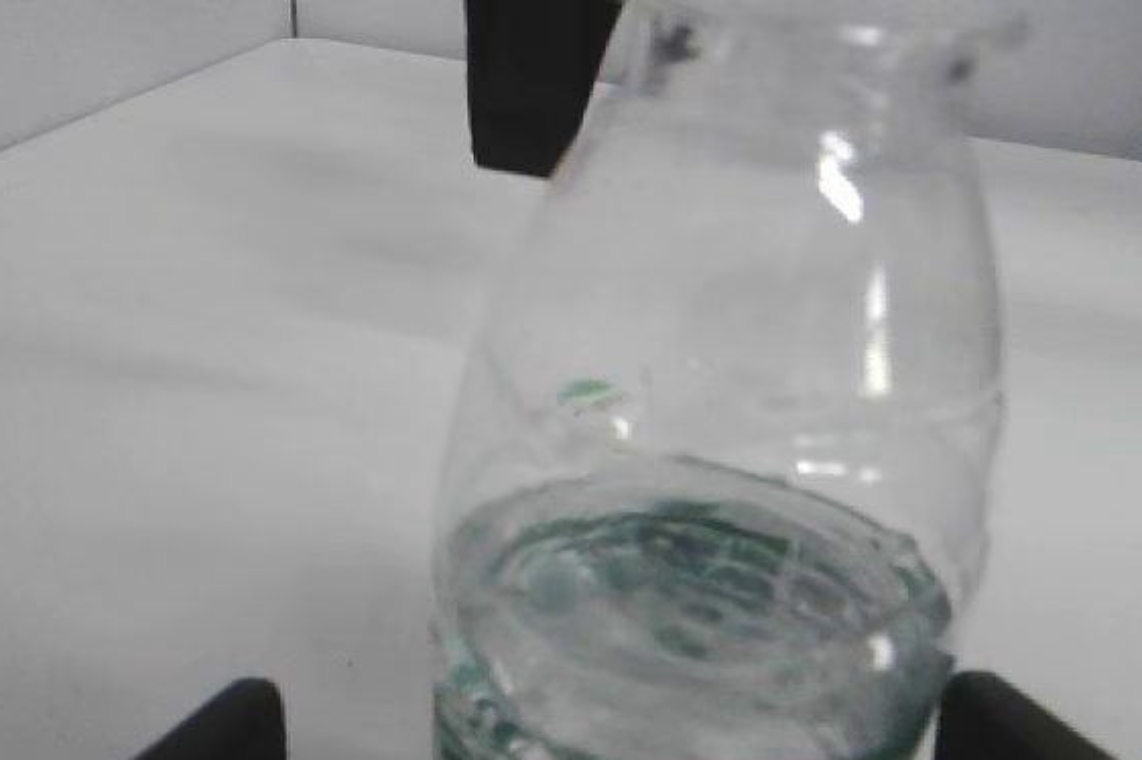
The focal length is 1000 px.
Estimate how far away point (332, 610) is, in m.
0.23
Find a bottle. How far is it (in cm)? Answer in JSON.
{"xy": [821, 387], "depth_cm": 32.7}
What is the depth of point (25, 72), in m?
0.47
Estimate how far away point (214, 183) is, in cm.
44.5
